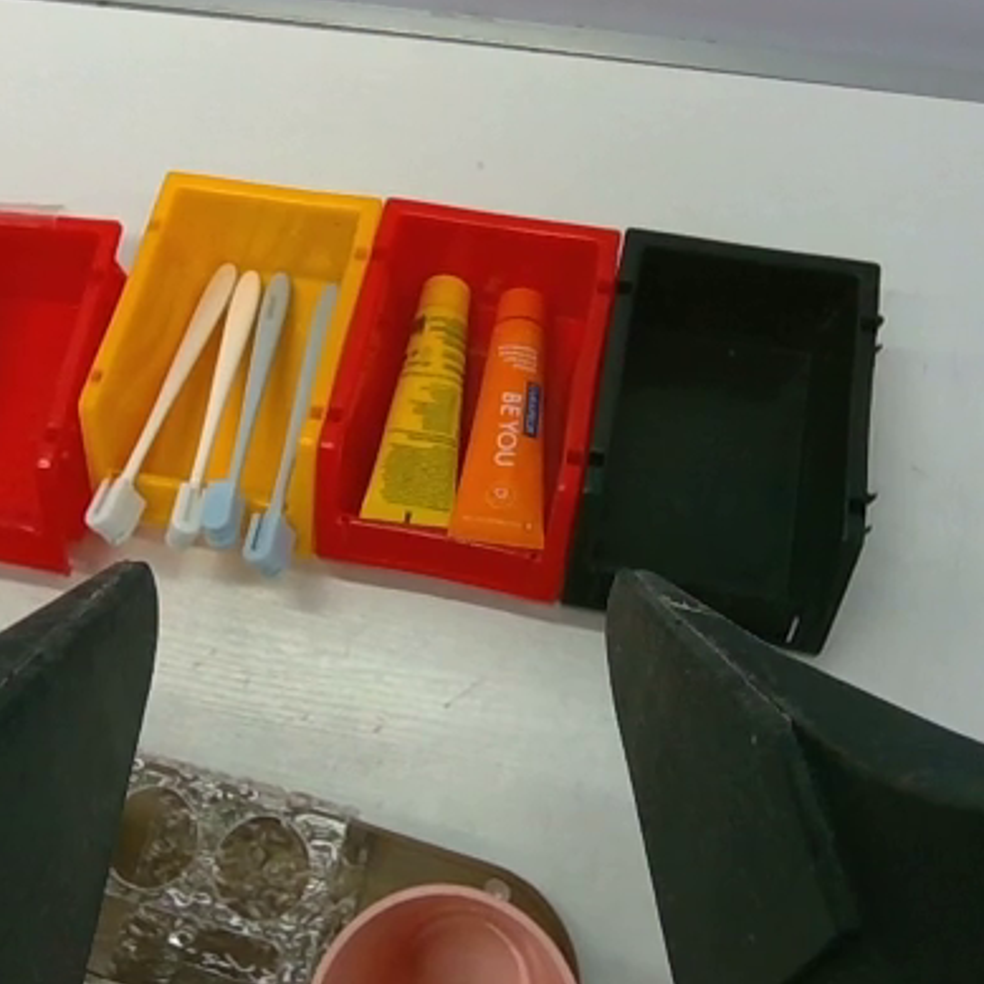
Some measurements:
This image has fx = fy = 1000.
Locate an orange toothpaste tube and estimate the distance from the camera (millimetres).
(507, 431), 494 millimetres

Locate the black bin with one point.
(732, 431)

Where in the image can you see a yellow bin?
(163, 279)

